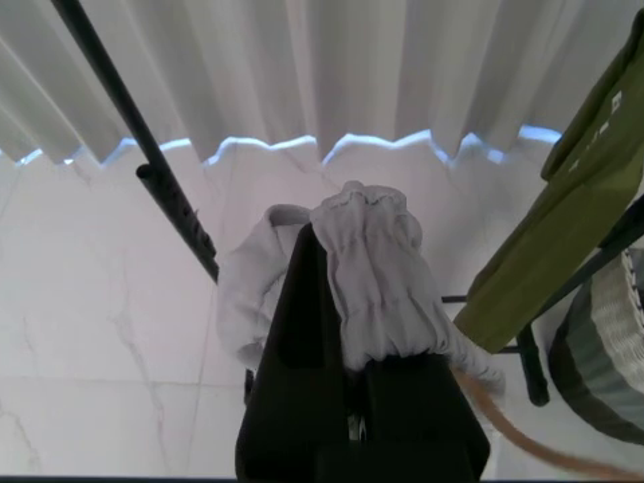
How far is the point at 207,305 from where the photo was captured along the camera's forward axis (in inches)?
49.51

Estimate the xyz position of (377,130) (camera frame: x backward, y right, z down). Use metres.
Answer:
(-1.465, 0.183, -0.367)

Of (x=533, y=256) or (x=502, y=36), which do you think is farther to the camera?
(x=502, y=36)

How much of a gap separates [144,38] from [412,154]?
886 millimetres

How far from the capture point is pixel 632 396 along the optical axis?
2.788 ft

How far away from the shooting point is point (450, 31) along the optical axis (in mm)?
1123

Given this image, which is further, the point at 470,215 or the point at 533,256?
the point at 470,215

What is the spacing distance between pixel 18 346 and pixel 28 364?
6.9cm

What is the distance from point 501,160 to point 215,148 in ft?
3.145

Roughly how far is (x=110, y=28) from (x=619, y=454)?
163.2cm

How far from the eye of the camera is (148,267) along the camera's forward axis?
1319 millimetres

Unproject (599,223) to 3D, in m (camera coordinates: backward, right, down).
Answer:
(-0.410, 0.252, -0.016)

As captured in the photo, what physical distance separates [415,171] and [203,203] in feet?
2.315

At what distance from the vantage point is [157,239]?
4.482ft

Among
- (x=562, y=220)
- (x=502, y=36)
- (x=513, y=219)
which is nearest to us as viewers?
(x=562, y=220)

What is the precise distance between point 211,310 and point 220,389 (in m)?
0.225

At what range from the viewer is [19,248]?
136.1cm

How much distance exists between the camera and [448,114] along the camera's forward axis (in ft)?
4.504

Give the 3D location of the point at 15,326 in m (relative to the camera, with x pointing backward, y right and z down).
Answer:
(-1.242, -0.918, 0.256)

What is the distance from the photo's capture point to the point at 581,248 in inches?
17.44

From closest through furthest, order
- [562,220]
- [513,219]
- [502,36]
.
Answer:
[562,220] → [502,36] → [513,219]

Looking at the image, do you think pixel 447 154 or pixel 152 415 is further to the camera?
pixel 447 154

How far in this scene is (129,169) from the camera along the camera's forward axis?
4.891 feet
